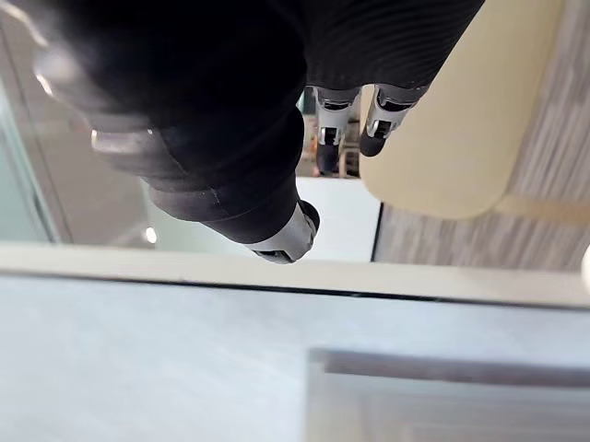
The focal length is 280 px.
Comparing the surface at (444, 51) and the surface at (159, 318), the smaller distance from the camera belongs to the surface at (444, 51).
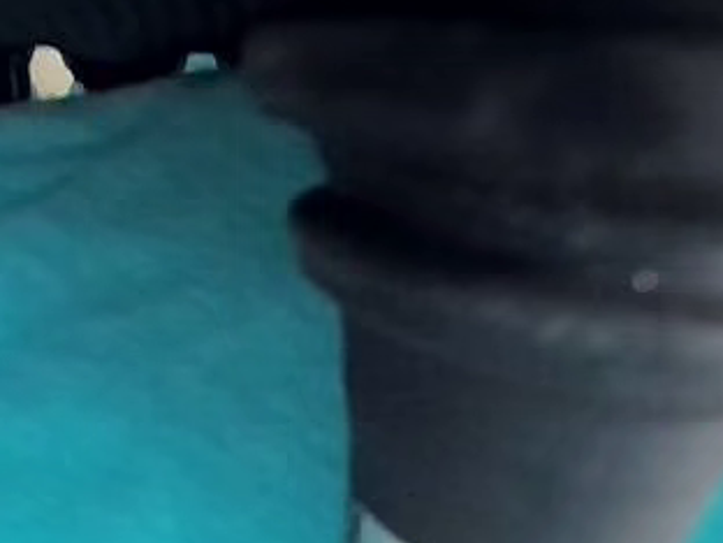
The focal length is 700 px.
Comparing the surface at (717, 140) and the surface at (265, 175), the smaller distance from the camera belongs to the surface at (717, 140).
